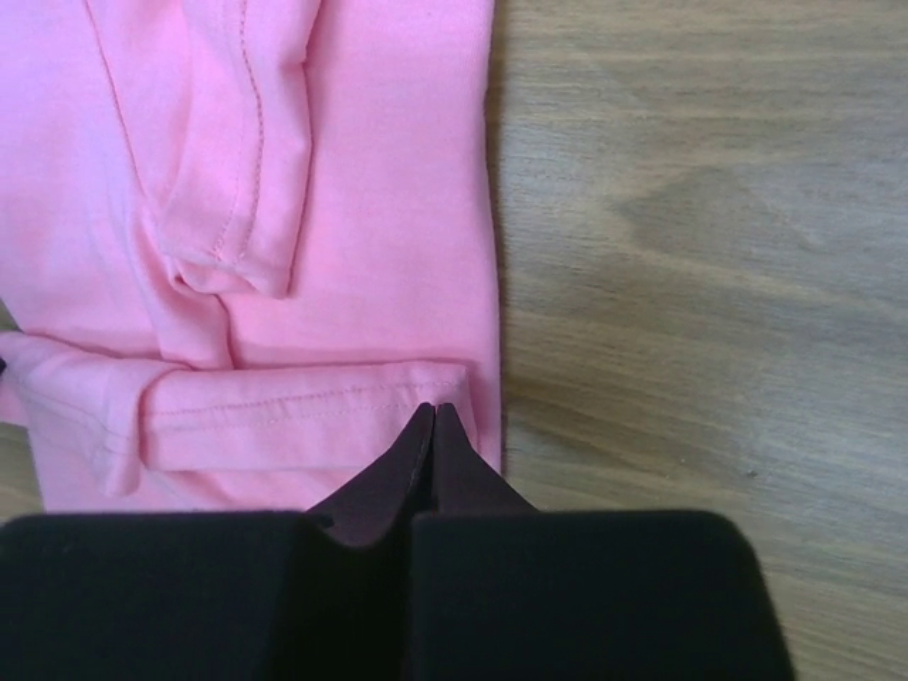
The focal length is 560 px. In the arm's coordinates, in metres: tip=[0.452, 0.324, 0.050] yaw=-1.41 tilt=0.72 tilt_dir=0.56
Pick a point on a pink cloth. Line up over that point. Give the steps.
Pink cloth: at (247, 244)
Where the gripper would land: (451, 404)
Gap right in the picture ≈ -0.061 m
Gap up in the picture ≈ 0.045 m
Picture right, in the arm's axes = (cos(yaw), sin(yaw)) = (cos(-1.41), sin(-1.41)) = (0.160, -0.987)
Picture up, in the arm's axes = (-sin(yaw), cos(yaw)) = (0.987, 0.160)
Move = gap right × picture right + gap up × picture up = -0.061 × (0.160, -0.987) + 0.045 × (0.987, 0.160) = (0.035, 0.067) m
New position = tip + move = (0.452, 0.324) + (0.035, 0.067) = (0.487, 0.391) m
Distance to move = √(0.035² + 0.067²) = 0.076 m
Lined up to begin with (within 0.02 m)? 0.076 ≥ 0.02, so no
